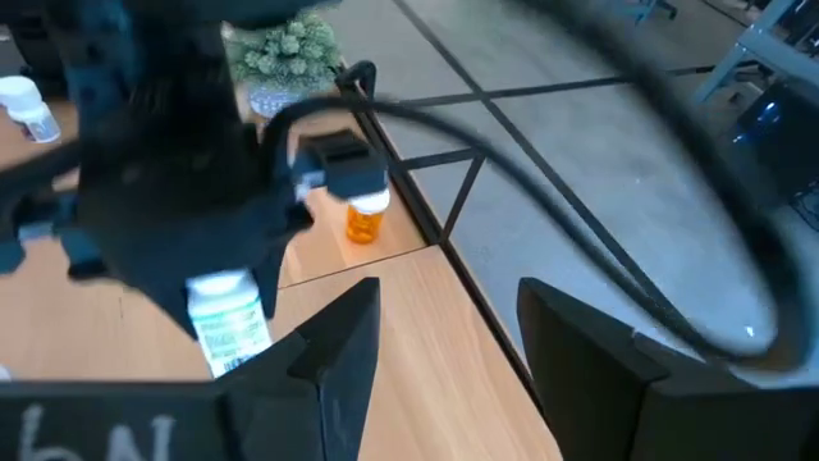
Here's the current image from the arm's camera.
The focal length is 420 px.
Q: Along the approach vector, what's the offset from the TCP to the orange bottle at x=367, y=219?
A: roughly 32.8 centimeters
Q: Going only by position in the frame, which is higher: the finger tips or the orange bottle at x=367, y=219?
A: the orange bottle at x=367, y=219
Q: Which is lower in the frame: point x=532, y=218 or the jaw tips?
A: the jaw tips
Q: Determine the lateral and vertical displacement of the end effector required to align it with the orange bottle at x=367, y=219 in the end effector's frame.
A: 5.4 centimeters left, then 9.1 centimeters down
